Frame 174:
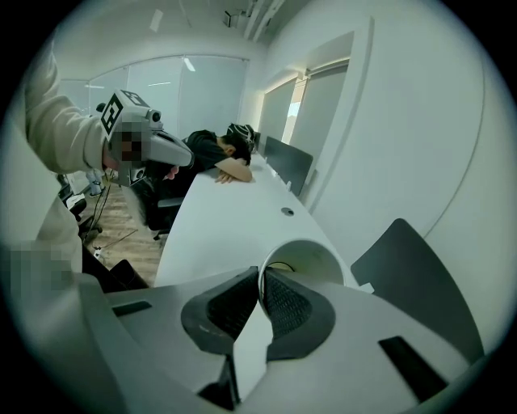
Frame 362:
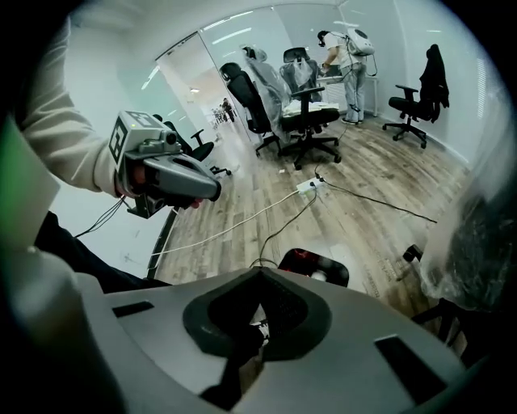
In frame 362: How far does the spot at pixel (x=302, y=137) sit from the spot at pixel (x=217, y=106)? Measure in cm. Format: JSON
{"answer_cm": 375.2}

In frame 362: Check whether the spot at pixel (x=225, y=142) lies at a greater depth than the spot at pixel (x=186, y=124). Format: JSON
{"answer": true}

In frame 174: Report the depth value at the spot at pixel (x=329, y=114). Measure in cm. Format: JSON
{"answer_cm": 69.1}

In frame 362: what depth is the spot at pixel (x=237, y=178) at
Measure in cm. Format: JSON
{"answer_cm": 146.8}

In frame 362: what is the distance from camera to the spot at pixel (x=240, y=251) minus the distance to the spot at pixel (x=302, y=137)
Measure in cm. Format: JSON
{"answer_cm": -44.1}

